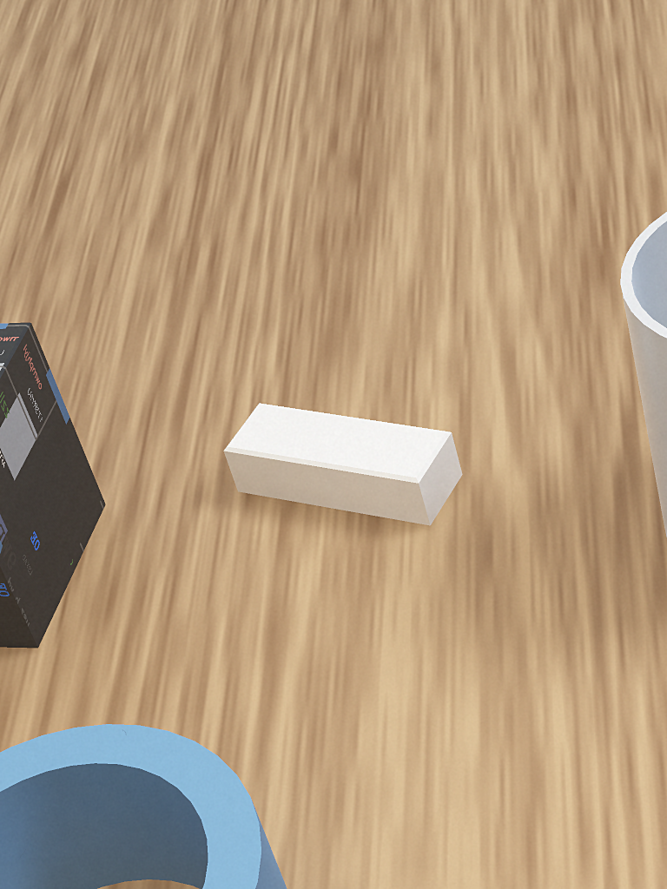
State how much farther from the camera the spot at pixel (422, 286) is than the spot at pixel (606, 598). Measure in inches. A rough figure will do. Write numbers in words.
Six inches

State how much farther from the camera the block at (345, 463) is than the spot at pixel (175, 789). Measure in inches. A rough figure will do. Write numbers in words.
Five inches

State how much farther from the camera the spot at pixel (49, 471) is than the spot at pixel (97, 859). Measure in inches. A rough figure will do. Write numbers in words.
Four inches

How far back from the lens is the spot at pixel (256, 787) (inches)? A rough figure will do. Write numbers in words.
Twenty-two inches

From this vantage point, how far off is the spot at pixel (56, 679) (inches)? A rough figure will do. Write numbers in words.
Twenty-five inches

